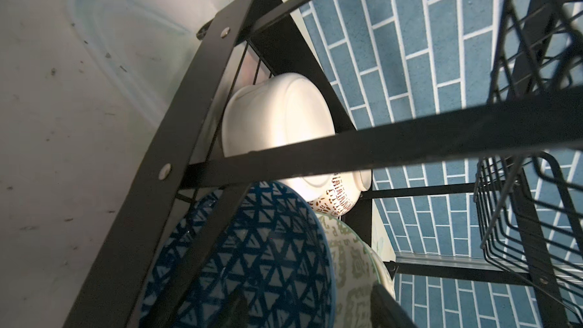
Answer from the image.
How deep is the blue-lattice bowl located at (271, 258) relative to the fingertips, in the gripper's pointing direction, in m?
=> 0.052
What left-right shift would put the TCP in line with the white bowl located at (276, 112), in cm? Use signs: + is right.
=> -1.8
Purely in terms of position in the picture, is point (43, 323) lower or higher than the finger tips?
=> Lower
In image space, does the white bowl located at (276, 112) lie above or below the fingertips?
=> Above
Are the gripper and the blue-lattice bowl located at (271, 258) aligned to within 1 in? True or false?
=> False
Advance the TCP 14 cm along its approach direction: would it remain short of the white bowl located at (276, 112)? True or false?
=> False
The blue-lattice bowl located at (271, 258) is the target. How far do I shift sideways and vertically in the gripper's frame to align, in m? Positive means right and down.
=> [-0.023, 0.035]
